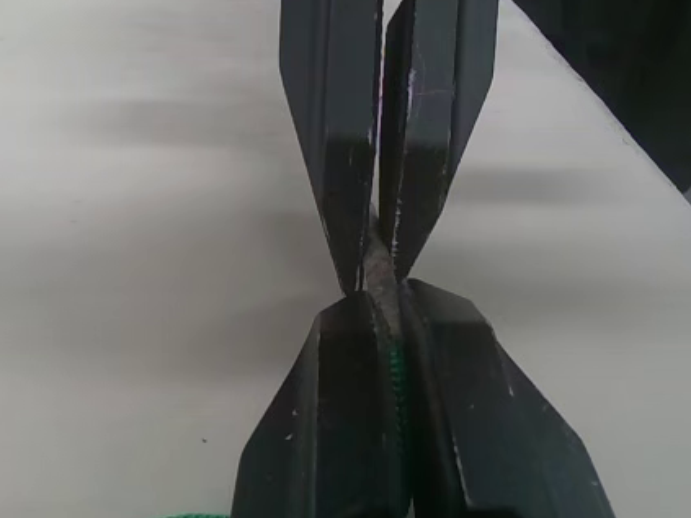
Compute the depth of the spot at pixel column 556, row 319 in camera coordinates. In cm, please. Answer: Roughly 12.3 centimetres.
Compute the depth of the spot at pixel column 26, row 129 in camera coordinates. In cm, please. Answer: Roughly 15.8 centimetres.
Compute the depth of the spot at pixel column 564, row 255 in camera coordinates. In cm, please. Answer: Roughly 13.8 centimetres.
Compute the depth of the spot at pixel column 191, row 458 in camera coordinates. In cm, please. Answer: Roughly 9.6 centimetres.
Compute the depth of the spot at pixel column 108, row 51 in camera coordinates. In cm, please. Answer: Roughly 19.2 centimetres.
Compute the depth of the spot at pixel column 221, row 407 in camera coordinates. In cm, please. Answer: Roughly 10.2 centimetres.
